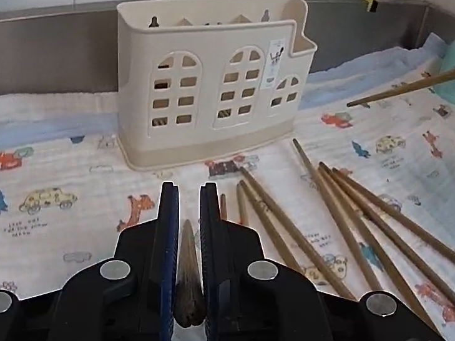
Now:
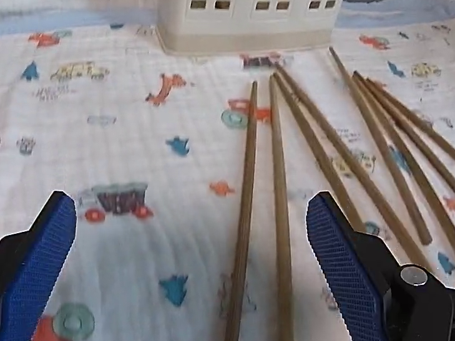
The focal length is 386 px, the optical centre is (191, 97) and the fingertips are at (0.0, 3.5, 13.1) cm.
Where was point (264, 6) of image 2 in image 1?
[226, 114]
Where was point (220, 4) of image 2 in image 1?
[181, 119]
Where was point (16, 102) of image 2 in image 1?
out of view
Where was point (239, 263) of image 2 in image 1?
out of view
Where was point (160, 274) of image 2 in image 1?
out of view
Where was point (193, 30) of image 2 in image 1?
[157, 146]
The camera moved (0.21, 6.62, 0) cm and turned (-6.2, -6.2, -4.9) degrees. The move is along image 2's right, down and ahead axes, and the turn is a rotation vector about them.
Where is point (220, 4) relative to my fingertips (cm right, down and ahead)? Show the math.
Match in image 1: (181, 119)
Lens distortion: small
Corrected for the turn = (181, 119) rotated by (6.2, 6.2, 4.9) degrees = (223, 78)
Disparity in y = 78 - 4 = 74 px
Pixels from centre = 78 - 97 = -19 px
Depth = (focal length * move down - pixels from centre * move ahead) / disparity = (386 * 6.62 - (-19) * 0) / 74 = (2555.32 - 0) / 74 = 2555.32 / 74 = 34.5 cm
Right of the camera ≈ 2.6 cm
Down from the camera ≈ -8.5 cm
From the fingertips = (right, down, depth) - fingertips = (2.6, -8.5, 34.5) - (0.0, 3.5, 13.1) = (2.6, -12.0, 21.4) cm
Would closing now pinch that exact spot? no
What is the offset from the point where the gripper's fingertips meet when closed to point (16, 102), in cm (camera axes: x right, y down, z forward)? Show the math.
Match in image 1: out of view, so can't triangulate
Depth ≈ 28.6 cm
Right of the camera ≈ -14.0 cm
Down from the camera ≈ 0.4 cm
From the fingertips = (right, down, depth) - fingertips = (-14.0, 0.4, 28.6) - (0.0, 3.5, 13.1) = (-14.0, -3.1, 15.5) cm
Would closing now pinch that exact spot? no
